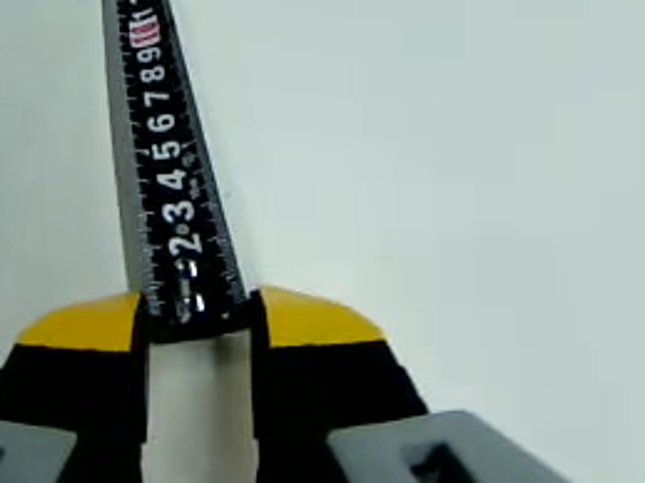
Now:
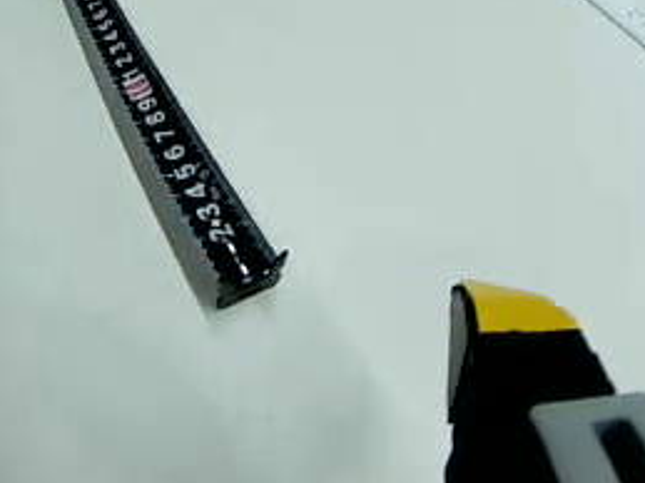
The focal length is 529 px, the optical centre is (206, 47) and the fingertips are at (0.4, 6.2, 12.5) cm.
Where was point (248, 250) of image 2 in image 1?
[211, 280]
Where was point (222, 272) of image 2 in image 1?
[167, 300]
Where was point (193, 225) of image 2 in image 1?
[151, 225]
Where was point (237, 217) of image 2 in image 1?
[212, 230]
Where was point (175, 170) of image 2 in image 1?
[154, 146]
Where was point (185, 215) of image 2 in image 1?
[146, 210]
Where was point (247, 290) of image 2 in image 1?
[193, 332]
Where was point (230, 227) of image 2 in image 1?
[198, 240]
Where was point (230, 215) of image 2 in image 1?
[204, 223]
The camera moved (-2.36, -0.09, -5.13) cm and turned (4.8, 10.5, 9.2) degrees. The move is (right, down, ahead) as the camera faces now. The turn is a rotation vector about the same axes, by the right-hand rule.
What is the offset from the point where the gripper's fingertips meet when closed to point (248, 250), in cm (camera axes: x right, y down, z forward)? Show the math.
In image 1: (211, 280)
Lens distortion: large, but it mostly cancels out here
Corrected for the turn = (211, 280) rotated by (-4.8, -10.5, -9.2) degrees = (155, 341)
Parallax in x = 155 - 248 = -93 px
Pixels from centre = 155 - 206 = -51 px
Depth = (focal length × move right - pixels from centre × move ahead) / parallax = (529 × (-2.36) - (-51) × (-5.13)) / (-93) = (-1248.44 - 261.63) / (-93) = -1510.07 / (-93) = 16.2 cm
Right of the camera ≈ 1.3 cm
Down from the camera ≈ 6.6 cm
Offset = (right, down, depth) - fingertips = (1.3, 6.6, 16.2) - (0.4, 6.2, 12.5) = (0.9, 0.4, 3.7) cm
Between the fingers? no
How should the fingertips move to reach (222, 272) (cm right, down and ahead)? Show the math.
In image 1: (167, 300)
Lens distortion: large, but it mostly cancels out here
Corrected for the turn = (167, 300) rotated by (-4.8, -10.5, -9.2) degrees = (112, 375)
Parallax in x = 112 - 222 = -110 px
Pixels from centre = 112 - 206 = -94 px
Depth = (focal length × move right - pixels from centre × move ahead) / parallax = (529 × (-2.36) - (-94) × (-5.13)) / (-110) = (-1248.44 - 482.22) / (-110) = -1730.66 / (-110) = 15.7 cm
Right of the camera ≈ 0.5 cm
Down from the camera ≈ 7.1 cm
Offset = (right, down, depth) - fingertips = (0.5, 7.1, 15.7) - (0.4, 6.2, 12.5) = (0.1, 0.9, 3.2) cm
Between the fingers? no
